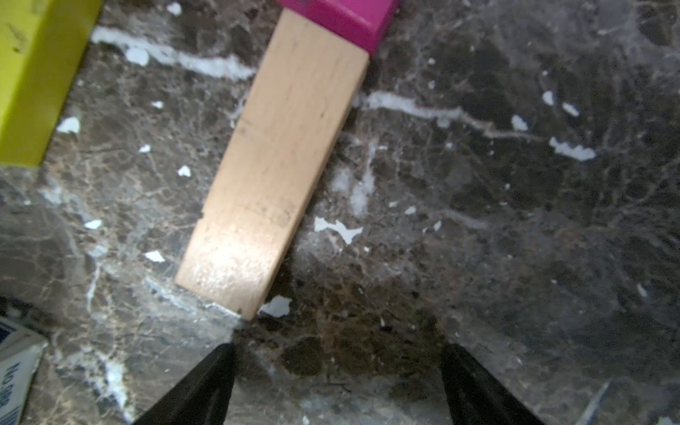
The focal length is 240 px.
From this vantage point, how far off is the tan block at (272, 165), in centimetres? 7.7 centimetres
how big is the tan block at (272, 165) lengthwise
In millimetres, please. 89 millimetres
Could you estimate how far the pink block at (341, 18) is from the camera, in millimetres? 74 millimetres
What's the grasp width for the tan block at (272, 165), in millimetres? 30 millimetres
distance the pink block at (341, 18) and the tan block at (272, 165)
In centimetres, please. 4.8 centimetres
